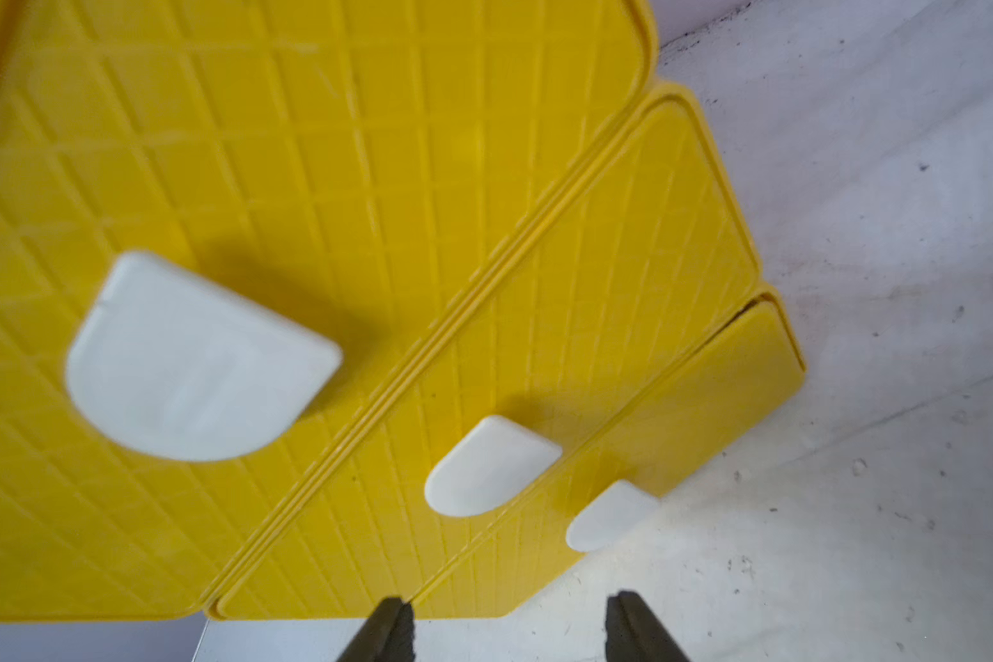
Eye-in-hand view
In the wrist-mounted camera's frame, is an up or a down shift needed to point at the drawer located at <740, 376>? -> up
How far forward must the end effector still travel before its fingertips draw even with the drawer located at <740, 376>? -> 7.4 centimeters
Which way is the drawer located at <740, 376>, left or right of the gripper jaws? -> right
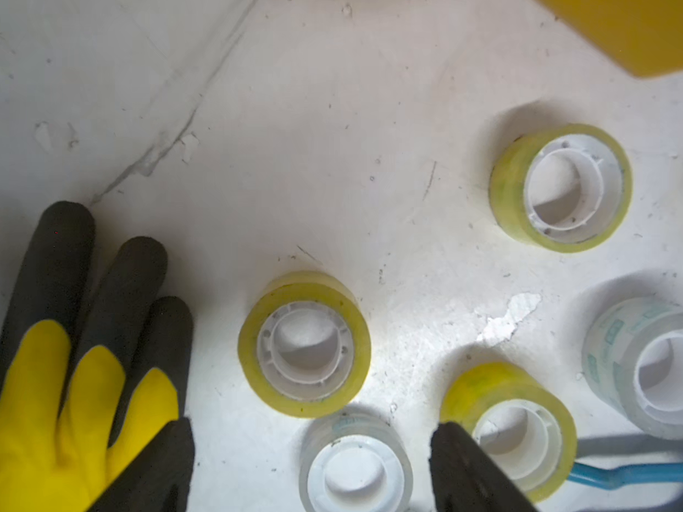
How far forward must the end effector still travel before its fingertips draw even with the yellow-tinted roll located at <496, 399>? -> 3.5 centimeters
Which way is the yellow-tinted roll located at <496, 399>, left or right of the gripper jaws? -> right
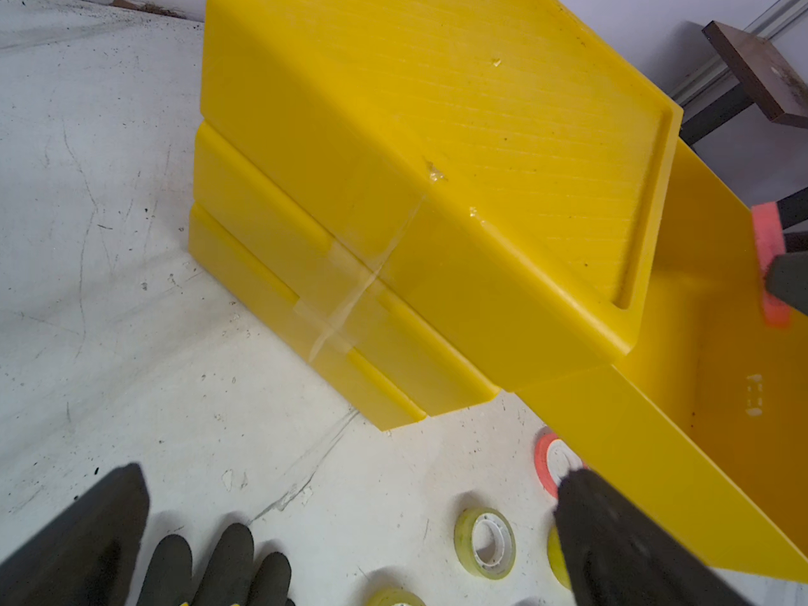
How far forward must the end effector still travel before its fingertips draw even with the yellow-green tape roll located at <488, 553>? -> 13.1 centimeters
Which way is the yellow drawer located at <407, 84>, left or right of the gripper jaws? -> right
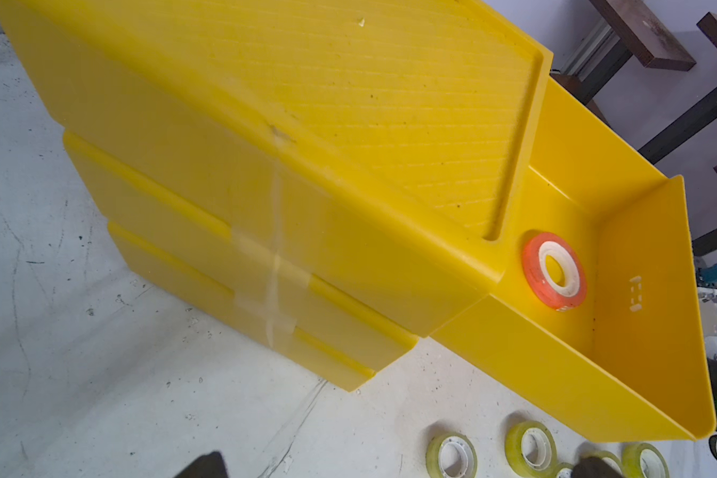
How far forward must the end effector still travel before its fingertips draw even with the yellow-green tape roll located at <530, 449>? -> 18.4 centimeters
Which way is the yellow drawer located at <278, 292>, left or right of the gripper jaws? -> left
